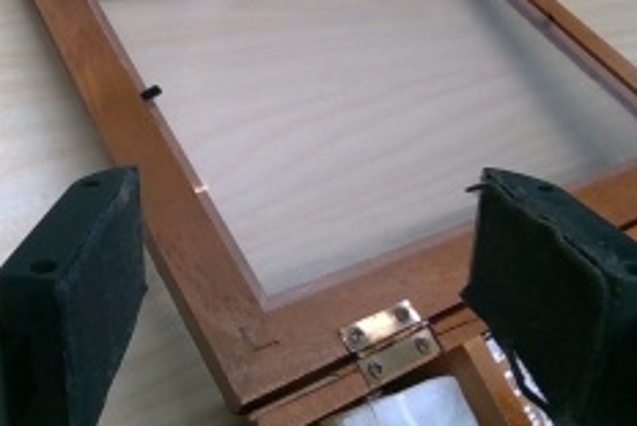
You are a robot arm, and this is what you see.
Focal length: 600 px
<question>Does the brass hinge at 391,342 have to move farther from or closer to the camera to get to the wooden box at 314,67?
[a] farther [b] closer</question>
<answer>a</answer>
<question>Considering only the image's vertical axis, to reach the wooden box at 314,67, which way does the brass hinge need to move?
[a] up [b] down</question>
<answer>a</answer>
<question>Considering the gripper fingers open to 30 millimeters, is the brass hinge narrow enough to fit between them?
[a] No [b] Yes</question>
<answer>b</answer>
